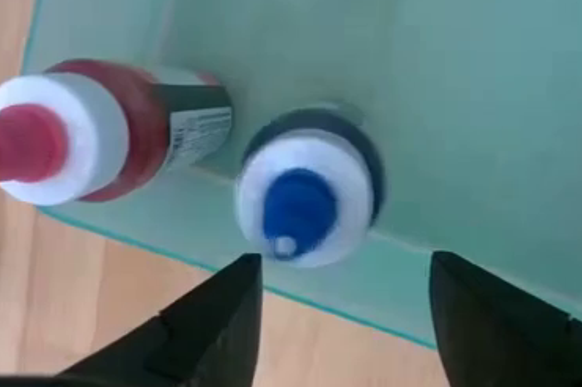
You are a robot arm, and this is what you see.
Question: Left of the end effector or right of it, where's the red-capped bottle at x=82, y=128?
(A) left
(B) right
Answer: (A) left

